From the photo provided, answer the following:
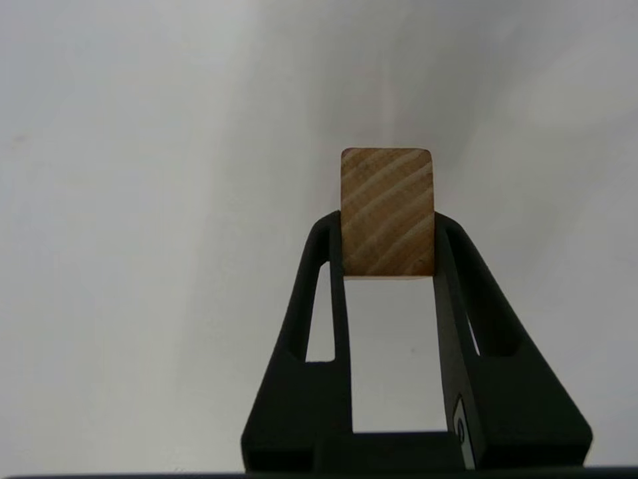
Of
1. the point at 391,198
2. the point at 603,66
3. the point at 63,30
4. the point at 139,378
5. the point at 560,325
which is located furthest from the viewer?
the point at 139,378

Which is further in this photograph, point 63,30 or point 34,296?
point 34,296

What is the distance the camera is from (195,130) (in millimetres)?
170

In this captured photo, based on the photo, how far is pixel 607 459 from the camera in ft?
0.83

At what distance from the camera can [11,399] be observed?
11.96 inches

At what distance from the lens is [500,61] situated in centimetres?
13.8

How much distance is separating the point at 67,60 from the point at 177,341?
0.481 ft

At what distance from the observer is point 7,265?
229mm

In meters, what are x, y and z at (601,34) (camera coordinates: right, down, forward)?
(0.089, -0.065, 0.128)

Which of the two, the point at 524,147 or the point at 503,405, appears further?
the point at 524,147

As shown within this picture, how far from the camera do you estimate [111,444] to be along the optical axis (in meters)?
0.32

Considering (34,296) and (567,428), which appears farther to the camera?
(34,296)

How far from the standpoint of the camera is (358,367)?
0.23 metres

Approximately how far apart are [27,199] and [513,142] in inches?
8.16

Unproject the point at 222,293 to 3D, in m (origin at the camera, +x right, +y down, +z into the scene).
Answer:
(-0.047, 0.027, 0.217)

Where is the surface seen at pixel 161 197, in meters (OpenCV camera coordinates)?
(-0.067, -0.018, 0.190)

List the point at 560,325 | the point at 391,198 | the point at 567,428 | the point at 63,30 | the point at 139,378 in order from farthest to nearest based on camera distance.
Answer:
the point at 139,378 → the point at 560,325 → the point at 63,30 → the point at 391,198 → the point at 567,428

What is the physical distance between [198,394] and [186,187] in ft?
0.48

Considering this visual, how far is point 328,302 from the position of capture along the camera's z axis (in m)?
0.21

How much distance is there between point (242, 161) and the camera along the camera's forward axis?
0.17 metres

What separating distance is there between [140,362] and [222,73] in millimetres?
182

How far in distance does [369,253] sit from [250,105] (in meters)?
0.08

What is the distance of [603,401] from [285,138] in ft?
0.73
